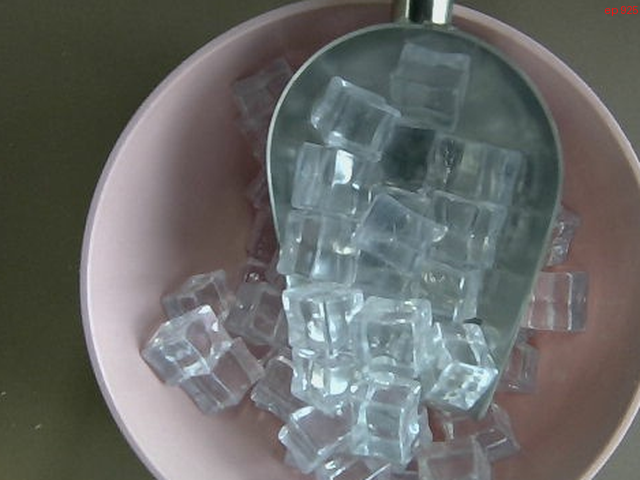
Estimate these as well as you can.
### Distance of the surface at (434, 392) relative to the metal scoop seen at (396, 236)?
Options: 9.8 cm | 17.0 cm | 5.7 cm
5.7 cm

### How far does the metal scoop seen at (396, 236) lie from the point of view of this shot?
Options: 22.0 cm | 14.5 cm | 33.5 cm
22.0 cm

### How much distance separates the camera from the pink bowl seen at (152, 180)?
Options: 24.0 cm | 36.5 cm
24.0 cm

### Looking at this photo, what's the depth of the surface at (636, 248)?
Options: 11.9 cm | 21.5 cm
21.5 cm

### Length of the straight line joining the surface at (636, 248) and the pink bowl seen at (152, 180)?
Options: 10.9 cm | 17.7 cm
17.7 cm

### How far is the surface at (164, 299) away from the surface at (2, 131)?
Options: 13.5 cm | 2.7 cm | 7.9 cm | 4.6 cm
13.5 cm

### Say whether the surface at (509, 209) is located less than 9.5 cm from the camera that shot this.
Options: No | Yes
No

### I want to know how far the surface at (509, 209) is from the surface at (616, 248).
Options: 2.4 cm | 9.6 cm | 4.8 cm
4.8 cm

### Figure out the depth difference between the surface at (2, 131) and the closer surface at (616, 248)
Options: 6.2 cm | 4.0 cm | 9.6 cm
9.6 cm

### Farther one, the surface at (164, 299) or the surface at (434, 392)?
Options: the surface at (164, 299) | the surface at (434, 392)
the surface at (164, 299)

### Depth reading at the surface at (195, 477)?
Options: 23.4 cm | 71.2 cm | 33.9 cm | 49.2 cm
23.4 cm

